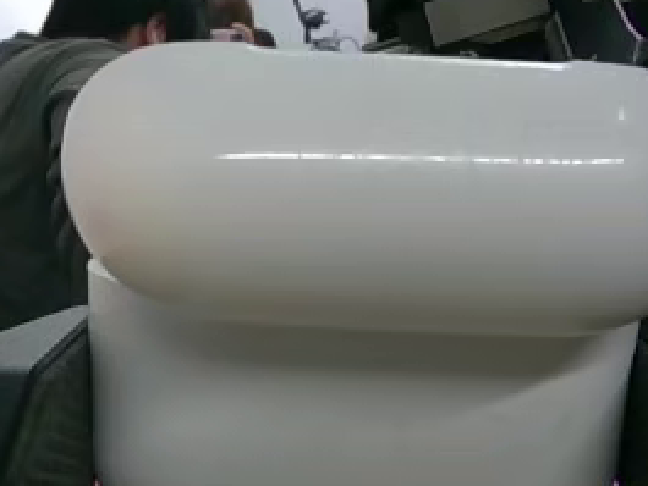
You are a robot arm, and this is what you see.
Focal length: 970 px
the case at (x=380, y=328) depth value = 8cm
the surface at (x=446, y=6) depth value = 17cm
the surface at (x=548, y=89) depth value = 8cm
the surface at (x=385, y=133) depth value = 8cm
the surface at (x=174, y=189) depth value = 8cm
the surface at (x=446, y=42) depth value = 17cm
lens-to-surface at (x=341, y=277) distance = 8cm
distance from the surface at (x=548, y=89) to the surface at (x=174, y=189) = 3cm
